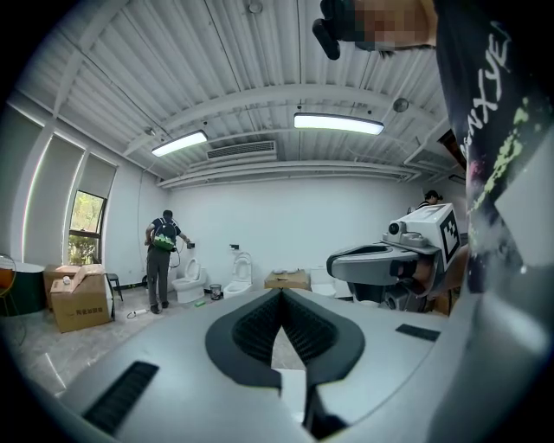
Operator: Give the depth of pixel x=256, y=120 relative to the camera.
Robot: It's about 1.67 metres away.
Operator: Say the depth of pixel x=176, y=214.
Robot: 2.82 metres or so.
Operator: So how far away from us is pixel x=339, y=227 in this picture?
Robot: Its depth is about 2.42 metres.
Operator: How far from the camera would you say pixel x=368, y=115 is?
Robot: 1.37 metres from the camera.
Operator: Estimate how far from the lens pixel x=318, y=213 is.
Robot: Roughly 2.50 metres.
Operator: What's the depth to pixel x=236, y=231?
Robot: Looks like 2.60 metres.
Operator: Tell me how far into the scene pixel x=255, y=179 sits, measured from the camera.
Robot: Roughly 2.68 metres.
